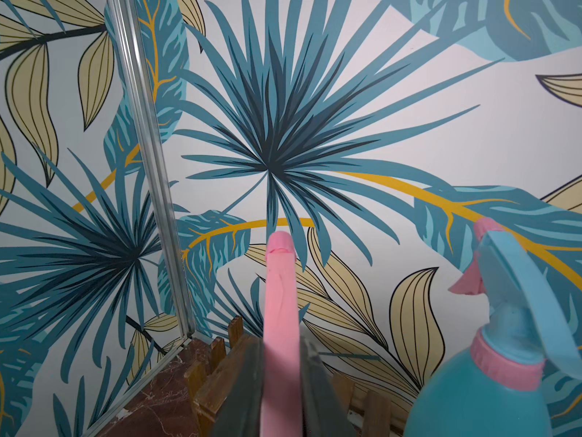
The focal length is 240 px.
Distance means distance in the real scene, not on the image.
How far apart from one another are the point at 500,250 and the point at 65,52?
0.626 m

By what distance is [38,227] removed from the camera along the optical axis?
396mm

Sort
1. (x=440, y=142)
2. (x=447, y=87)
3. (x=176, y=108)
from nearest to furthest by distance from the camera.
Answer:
(x=447, y=87) < (x=440, y=142) < (x=176, y=108)

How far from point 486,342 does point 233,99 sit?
1.464 ft

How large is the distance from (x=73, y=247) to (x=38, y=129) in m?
0.199

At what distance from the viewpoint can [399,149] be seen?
1.144ft

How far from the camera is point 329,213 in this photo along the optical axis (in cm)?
42.4

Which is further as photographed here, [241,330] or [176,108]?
[176,108]

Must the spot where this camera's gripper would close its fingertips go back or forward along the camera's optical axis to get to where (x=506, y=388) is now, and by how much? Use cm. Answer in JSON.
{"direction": "forward", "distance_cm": 4.7}

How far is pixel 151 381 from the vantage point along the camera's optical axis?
573 mm

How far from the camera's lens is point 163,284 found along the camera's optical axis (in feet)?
2.114

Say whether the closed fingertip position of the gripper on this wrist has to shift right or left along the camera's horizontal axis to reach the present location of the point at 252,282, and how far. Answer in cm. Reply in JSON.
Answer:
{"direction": "left", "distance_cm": 8.6}

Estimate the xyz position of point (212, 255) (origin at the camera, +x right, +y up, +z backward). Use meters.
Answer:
(-0.194, -0.084, -0.592)

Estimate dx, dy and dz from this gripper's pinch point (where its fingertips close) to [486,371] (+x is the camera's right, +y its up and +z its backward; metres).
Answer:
(0.116, -0.033, -0.052)

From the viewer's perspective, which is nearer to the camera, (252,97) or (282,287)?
(282,287)

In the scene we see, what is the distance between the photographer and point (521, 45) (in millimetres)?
269

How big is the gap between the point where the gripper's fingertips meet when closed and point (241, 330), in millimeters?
273

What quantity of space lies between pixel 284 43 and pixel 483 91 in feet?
0.882

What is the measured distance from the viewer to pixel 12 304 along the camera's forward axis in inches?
15.09

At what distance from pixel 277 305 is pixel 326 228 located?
34.7 cm

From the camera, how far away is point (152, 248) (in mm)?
600

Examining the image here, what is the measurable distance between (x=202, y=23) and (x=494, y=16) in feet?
1.362

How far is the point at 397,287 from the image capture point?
412mm

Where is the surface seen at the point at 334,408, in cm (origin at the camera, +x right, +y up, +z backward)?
(1.1, -4.5, -6.4)

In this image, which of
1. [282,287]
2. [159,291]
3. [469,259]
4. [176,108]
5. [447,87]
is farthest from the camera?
[159,291]

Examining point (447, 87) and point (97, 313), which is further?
point (97, 313)

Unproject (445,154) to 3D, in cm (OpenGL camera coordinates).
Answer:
(20.0, 7.7, -32.8)
